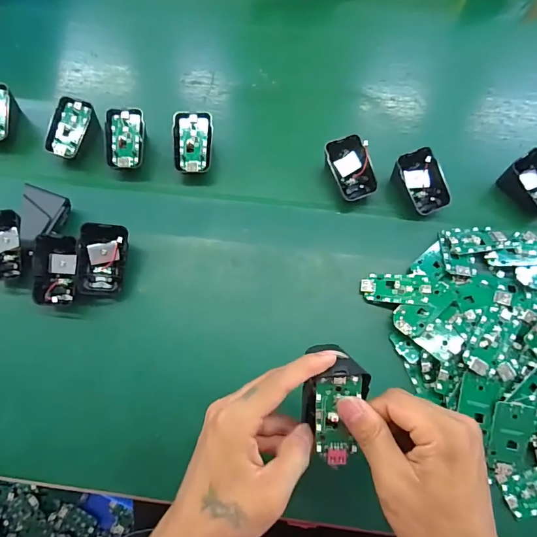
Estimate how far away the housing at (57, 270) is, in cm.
38.3
